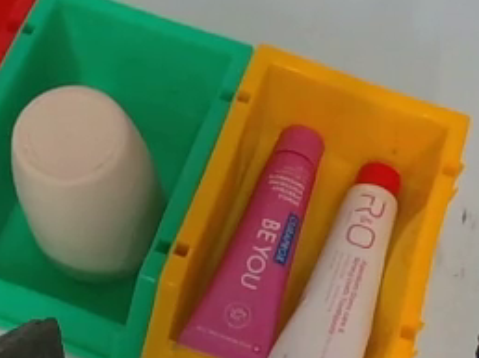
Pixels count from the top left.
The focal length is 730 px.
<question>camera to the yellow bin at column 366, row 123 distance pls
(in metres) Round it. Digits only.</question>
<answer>0.40</answer>
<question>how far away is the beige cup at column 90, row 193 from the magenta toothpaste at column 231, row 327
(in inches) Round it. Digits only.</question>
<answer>4</answer>
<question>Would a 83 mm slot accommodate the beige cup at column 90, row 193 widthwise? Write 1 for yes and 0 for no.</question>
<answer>1</answer>
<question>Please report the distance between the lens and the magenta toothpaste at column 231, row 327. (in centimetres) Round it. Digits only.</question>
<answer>36</answer>
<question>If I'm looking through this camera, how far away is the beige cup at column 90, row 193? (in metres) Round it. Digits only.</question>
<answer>0.33</answer>
